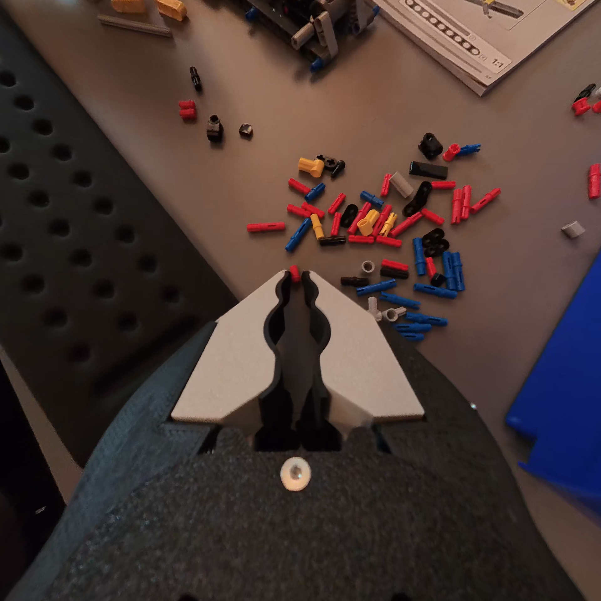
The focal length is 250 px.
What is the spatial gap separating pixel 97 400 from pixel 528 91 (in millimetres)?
331

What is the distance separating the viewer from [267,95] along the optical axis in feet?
0.59

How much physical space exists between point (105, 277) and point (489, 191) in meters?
0.24

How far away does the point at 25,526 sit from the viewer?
0.16 meters

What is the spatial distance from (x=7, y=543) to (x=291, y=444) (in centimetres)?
18.5

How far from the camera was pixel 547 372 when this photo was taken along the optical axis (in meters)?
0.13

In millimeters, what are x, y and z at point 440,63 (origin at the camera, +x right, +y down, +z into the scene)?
(103, -175, 186)

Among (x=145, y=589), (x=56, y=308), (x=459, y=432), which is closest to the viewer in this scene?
(x=145, y=589)

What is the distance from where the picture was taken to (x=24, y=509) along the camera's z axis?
16.2 centimetres

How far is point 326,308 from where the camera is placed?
0.10 m

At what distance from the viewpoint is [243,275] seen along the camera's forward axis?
0.15 m

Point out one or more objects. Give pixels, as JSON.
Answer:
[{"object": "short red lego pin", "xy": [294, 272]}]

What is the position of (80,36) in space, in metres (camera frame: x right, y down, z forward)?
(-0.163, -0.195, 0.187)

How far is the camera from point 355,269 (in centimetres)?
15.6

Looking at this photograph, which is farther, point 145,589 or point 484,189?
point 484,189

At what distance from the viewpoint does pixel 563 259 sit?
0.519 feet

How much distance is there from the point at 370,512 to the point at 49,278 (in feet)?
0.55

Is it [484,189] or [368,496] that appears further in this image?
[484,189]
